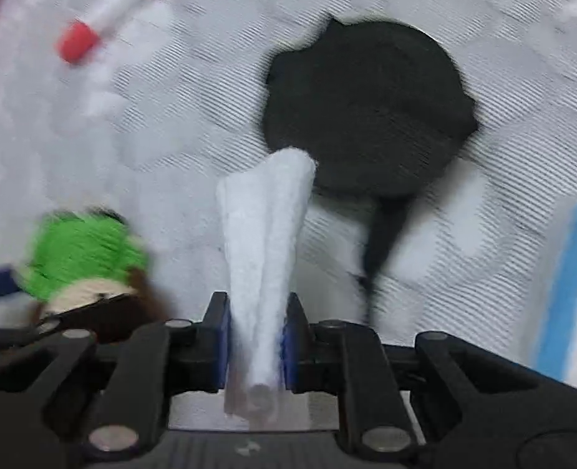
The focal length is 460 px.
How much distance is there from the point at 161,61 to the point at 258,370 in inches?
12.05

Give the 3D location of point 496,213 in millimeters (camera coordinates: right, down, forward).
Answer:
(103, -8, 214)

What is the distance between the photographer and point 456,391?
0.07 meters

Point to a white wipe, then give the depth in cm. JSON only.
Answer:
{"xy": [265, 248], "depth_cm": 14.0}

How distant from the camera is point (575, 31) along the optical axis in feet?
0.79

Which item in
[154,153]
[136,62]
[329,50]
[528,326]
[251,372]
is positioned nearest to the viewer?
[251,372]

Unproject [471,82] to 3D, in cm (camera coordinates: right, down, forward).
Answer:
(11.0, -8.7, 25.1)

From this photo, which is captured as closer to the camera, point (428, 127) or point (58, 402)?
point (58, 402)

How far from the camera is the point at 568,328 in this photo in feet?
0.50

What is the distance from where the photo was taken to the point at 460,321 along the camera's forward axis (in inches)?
7.79

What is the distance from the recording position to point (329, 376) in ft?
0.30

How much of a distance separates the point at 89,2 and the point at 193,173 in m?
0.33

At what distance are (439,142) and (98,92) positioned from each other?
0.29 m

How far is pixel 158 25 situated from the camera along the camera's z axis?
0.37m

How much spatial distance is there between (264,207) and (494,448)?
11.0 cm

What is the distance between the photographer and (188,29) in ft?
1.17

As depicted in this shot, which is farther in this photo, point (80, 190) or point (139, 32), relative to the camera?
point (139, 32)

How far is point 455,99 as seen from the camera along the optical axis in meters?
0.20
